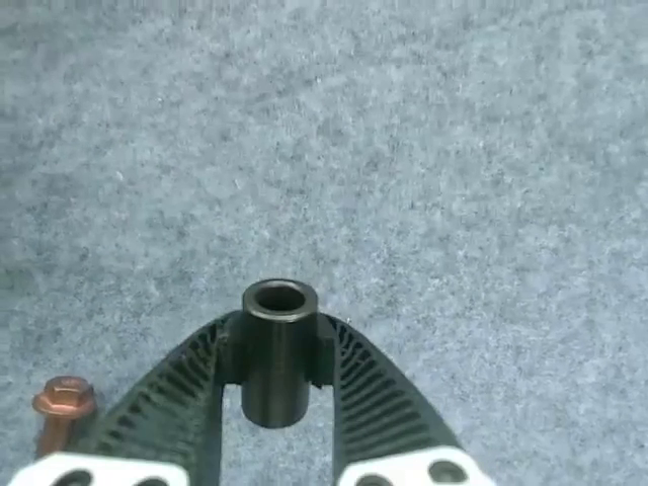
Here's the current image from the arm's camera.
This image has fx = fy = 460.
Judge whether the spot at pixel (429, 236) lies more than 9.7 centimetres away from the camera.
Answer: yep
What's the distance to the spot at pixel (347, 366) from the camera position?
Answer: about 10.4 centimetres
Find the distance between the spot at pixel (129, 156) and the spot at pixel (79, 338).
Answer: about 7.3 centimetres
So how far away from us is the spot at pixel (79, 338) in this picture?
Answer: about 17.3 centimetres
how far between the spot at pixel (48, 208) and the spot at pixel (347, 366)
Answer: about 14.4 centimetres
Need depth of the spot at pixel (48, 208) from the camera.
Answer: about 18.0 centimetres
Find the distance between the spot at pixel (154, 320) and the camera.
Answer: about 17.4 centimetres
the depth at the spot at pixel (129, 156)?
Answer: about 18.3 centimetres
